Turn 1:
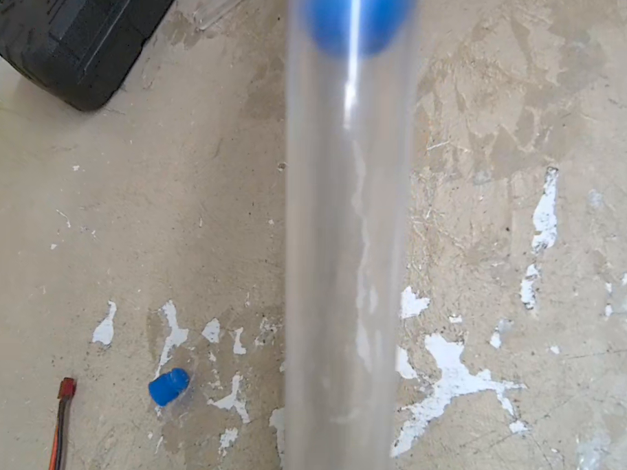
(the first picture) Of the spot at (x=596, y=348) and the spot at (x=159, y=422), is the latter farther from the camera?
yes

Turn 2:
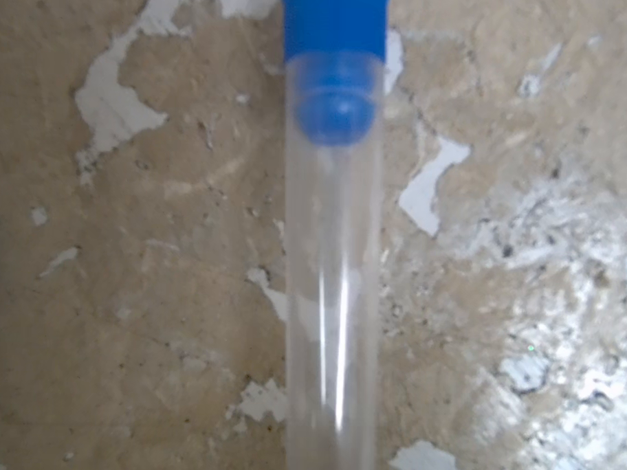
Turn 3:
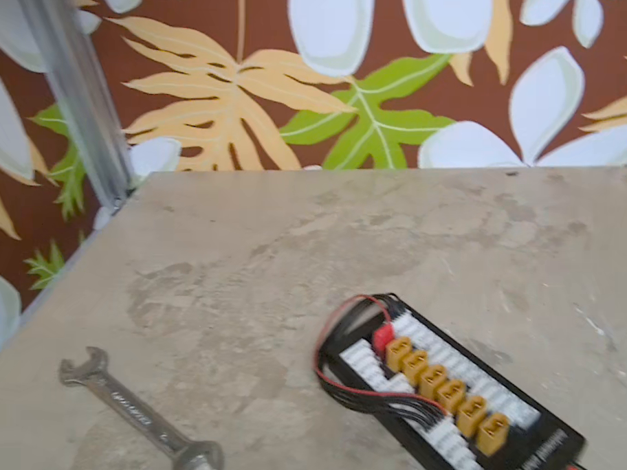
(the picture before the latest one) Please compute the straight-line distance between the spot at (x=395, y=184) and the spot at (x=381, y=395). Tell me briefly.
Somewhere around 3.9cm.

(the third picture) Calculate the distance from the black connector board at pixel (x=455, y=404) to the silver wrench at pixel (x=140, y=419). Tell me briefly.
Looks like 18.8cm.

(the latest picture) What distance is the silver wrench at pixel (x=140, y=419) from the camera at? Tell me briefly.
About 27.9cm.

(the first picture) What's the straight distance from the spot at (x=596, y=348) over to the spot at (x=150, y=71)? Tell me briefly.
roughly 39.9cm

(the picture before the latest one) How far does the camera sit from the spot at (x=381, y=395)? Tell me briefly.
Roughly 8.9cm from the viewpoint.

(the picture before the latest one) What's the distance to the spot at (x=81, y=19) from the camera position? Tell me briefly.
The depth is 9.3cm.

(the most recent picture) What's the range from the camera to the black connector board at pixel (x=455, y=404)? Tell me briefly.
It's 24.4cm away.

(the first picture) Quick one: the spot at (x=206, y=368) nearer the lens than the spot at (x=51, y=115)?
yes

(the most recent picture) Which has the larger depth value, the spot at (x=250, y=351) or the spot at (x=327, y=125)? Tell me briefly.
The spot at (x=327, y=125) lies farther out.

